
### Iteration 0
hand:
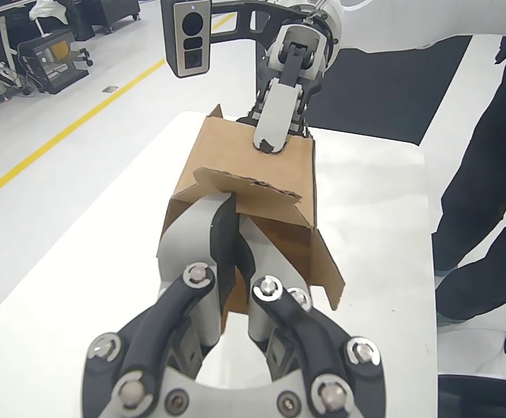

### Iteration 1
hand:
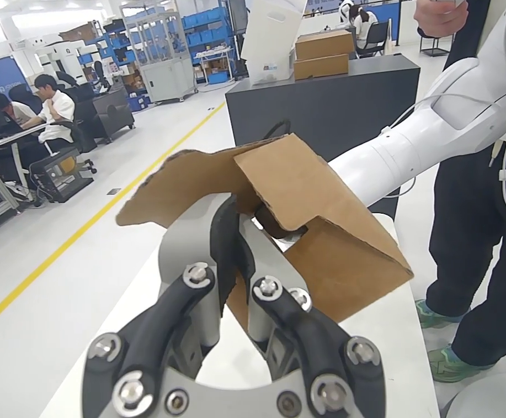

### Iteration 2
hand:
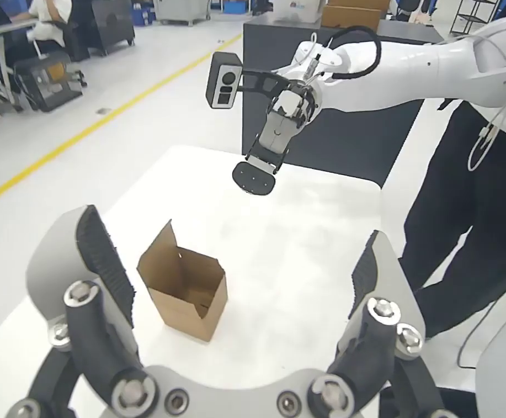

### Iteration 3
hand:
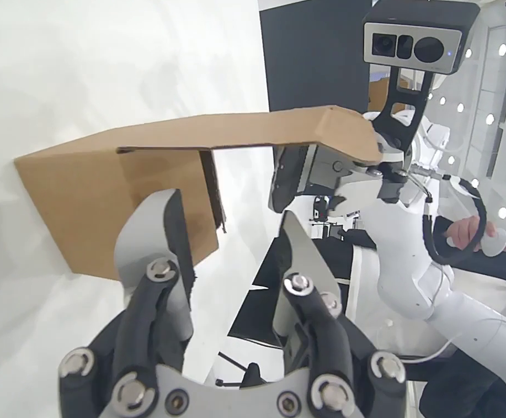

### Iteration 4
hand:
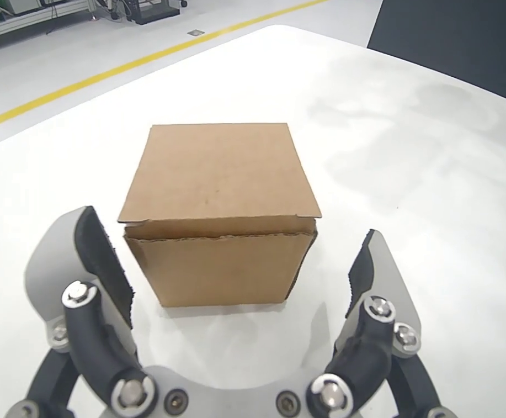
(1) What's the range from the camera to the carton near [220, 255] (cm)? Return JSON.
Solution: {"result_cm": 12}
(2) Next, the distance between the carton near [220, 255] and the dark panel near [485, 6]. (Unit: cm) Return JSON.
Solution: {"result_cm": 105}
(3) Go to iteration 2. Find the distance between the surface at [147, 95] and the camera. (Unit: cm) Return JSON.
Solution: {"result_cm": 272}
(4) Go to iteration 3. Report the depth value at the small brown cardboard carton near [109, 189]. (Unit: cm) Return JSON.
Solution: {"result_cm": 12}
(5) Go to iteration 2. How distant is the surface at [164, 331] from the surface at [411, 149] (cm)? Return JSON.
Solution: {"result_cm": 234}
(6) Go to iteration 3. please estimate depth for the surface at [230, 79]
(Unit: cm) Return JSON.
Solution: {"result_cm": 39}
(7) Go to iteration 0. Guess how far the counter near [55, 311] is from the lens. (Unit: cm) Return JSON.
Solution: {"result_cm": 36}
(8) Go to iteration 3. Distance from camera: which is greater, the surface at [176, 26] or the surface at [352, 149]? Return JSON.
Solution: {"result": "surface at [176, 26]"}
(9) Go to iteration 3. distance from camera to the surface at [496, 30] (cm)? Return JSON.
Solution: {"result_cm": 540}
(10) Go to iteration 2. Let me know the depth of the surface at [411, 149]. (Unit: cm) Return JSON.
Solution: {"result_cm": 216}
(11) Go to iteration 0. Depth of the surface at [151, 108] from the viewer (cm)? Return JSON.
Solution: {"result_cm": 208}
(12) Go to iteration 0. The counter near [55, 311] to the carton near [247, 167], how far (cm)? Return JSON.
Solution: {"result_cm": 39}
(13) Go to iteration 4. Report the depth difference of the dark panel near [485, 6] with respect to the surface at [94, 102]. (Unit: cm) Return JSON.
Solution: {"result_cm": 39}
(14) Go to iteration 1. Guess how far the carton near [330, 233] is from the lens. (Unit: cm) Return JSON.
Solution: {"result_cm": 14}
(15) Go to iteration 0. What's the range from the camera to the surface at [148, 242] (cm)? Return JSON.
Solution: {"result_cm": 44}
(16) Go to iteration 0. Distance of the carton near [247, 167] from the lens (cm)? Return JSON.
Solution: {"result_cm": 17}
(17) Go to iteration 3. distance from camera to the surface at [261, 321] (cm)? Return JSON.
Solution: {"result_cm": 79}
